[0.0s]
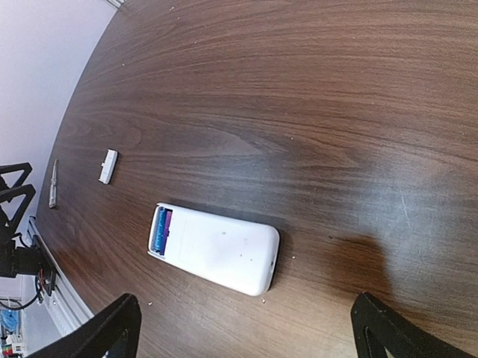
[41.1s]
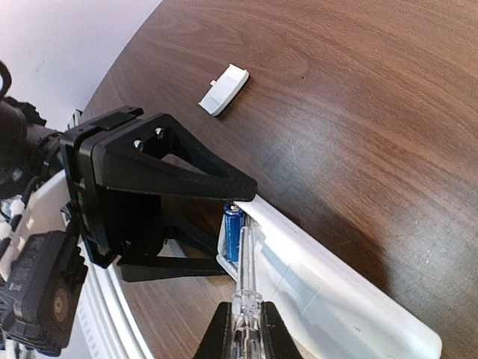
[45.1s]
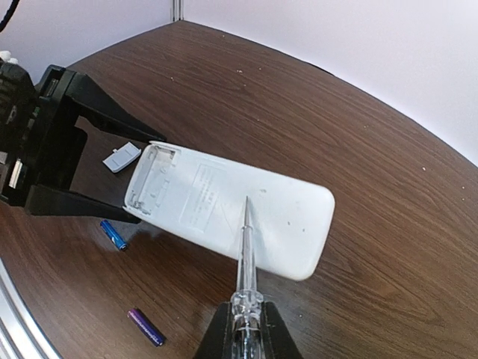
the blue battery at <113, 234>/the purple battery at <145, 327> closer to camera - the purple battery
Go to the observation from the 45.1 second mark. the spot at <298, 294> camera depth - 23.9 cm
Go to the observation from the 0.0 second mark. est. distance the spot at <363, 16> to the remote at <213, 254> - 25.8 cm
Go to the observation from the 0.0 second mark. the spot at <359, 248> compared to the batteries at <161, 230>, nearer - the spot at <359, 248>
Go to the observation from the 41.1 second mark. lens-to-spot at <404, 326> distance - 7.2 cm
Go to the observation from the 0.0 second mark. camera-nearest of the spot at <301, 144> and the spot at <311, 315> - the spot at <311, 315>
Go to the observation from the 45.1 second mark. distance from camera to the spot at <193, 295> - 22.8 cm
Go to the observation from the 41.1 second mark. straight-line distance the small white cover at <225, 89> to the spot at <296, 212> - 12.7 cm
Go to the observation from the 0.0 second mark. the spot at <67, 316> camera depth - 33.0 cm
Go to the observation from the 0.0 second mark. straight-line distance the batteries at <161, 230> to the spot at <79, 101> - 46.9 cm
